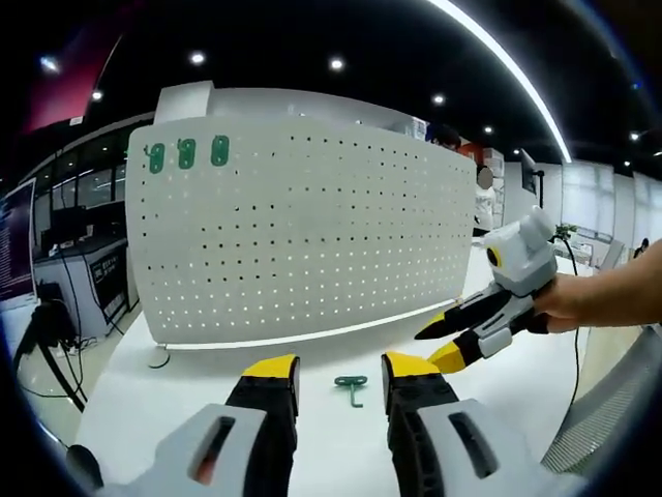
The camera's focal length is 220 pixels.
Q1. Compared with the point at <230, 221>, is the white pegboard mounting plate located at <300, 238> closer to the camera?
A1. No

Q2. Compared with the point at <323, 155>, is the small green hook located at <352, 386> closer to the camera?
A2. Yes

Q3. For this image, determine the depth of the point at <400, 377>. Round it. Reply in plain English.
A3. The point at <400, 377> lies at roughly 8 centimetres from the camera.

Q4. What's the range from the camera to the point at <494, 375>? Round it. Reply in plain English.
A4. The point at <494, 375> is at a depth of 24 centimetres.

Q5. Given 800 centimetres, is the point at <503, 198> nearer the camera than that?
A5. Yes

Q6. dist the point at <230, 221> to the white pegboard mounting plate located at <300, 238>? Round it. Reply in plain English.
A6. The actual distance between the point at <230, 221> and the white pegboard mounting plate located at <300, 238> is close to 11 centimetres.

